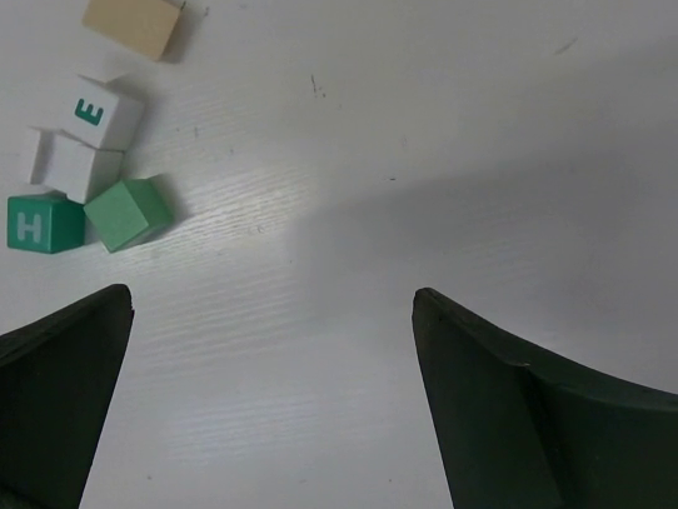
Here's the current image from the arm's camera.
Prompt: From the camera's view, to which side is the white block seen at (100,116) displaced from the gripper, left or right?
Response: left

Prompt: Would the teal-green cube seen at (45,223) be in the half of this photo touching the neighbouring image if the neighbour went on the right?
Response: no

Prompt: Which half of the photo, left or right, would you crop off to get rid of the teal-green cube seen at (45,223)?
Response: left

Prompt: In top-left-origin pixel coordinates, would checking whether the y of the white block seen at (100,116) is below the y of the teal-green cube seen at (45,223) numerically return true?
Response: yes

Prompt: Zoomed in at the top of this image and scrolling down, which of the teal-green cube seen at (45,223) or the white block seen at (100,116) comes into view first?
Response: the white block

